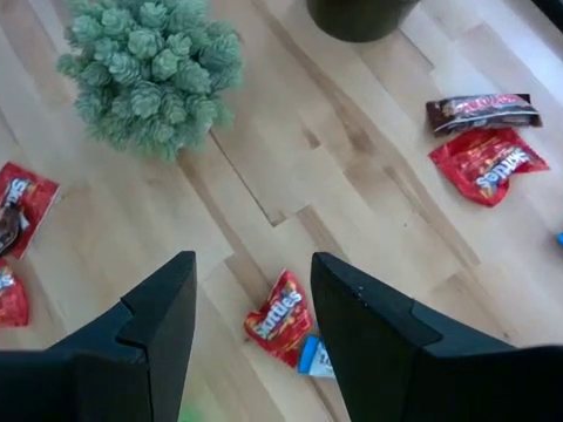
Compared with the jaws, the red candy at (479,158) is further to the right in the image.
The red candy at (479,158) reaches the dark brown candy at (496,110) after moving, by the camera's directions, 1 cm to the right, 4 cm up and 1 cm back.
